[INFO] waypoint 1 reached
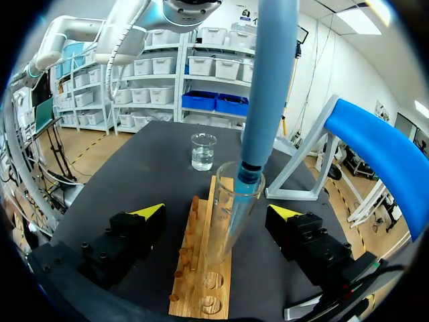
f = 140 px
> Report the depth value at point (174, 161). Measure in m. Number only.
0.39
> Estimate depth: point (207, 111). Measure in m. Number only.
1.69
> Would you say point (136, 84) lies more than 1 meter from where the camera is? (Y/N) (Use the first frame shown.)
Y
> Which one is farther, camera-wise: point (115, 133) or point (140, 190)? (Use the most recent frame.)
point (115, 133)
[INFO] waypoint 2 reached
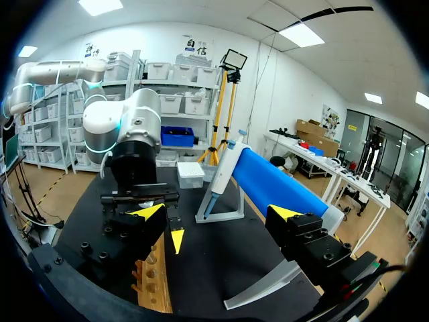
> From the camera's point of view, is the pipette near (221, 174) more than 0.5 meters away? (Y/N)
N
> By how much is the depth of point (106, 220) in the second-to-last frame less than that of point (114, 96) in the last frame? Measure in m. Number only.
1.14
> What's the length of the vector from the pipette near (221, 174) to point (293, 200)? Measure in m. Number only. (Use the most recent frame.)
0.16
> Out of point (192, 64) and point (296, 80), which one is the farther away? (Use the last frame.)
point (296, 80)
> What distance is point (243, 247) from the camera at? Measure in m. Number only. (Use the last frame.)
0.33
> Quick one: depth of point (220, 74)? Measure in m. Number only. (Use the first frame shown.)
1.42
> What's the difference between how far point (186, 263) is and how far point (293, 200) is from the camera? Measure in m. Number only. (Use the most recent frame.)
0.11
